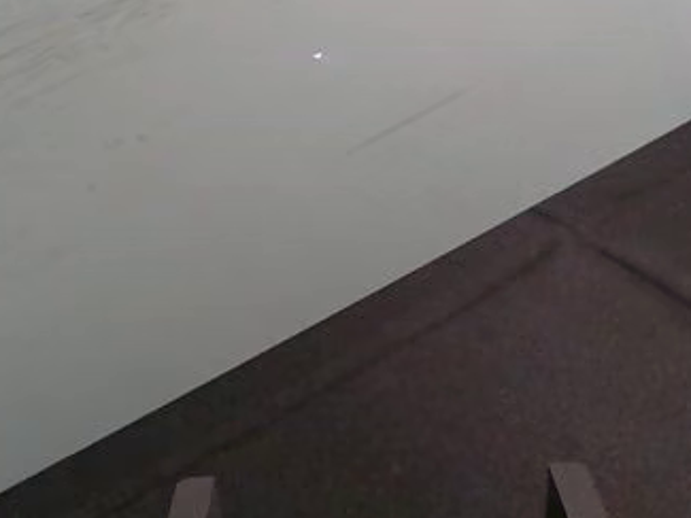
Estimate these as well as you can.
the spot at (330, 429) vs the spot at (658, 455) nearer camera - the spot at (658, 455)
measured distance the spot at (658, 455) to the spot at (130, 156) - 459mm
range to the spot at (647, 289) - 480mm
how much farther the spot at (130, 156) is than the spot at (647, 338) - 225mm
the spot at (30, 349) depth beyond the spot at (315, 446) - 214mm
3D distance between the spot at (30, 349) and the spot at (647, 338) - 495mm
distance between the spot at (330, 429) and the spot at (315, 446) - 14mm
